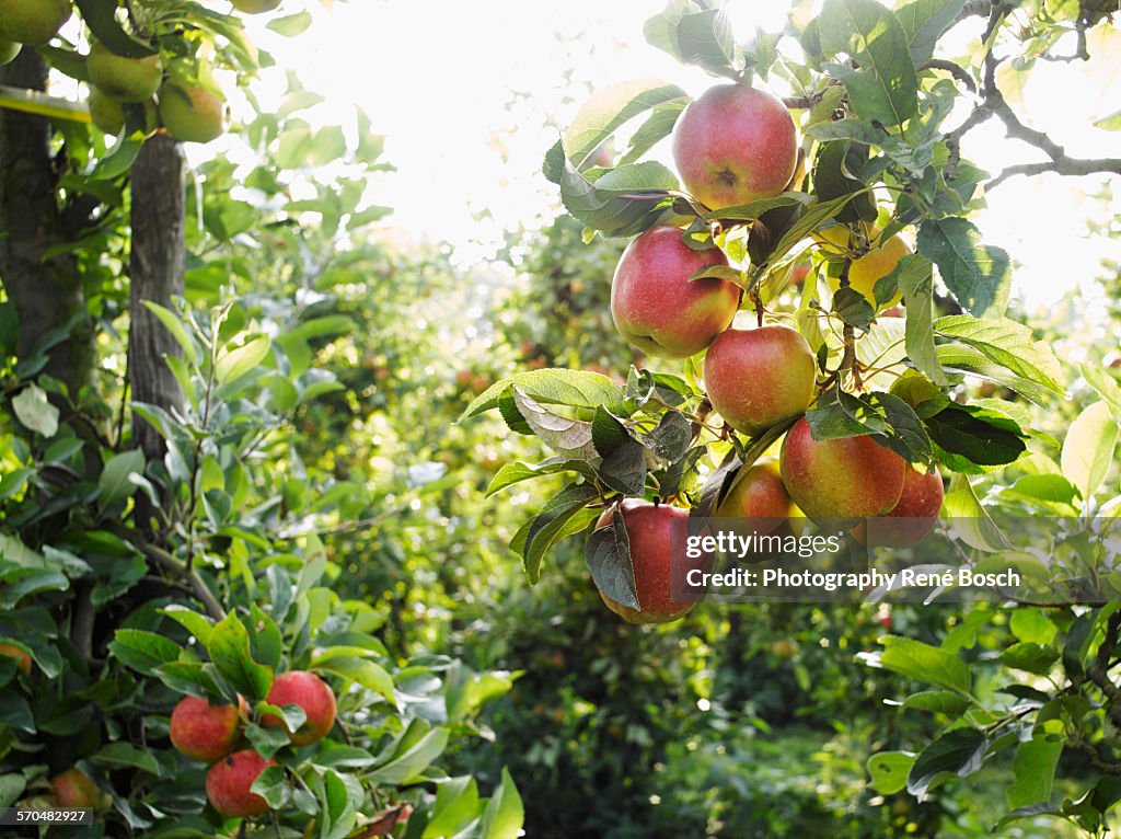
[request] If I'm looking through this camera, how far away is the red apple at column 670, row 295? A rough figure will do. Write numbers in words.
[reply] Eight hundred twenty-three millimetres
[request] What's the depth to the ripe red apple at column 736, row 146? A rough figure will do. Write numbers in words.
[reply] Seven hundred ninety-nine millimetres
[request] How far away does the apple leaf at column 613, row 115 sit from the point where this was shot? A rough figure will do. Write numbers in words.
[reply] Eight hundred sixty-eight millimetres
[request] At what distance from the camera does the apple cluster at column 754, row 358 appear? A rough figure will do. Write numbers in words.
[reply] Eight hundred one millimetres
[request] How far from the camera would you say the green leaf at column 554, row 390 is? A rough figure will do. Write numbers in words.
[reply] Eight hundred fifty-six millimetres
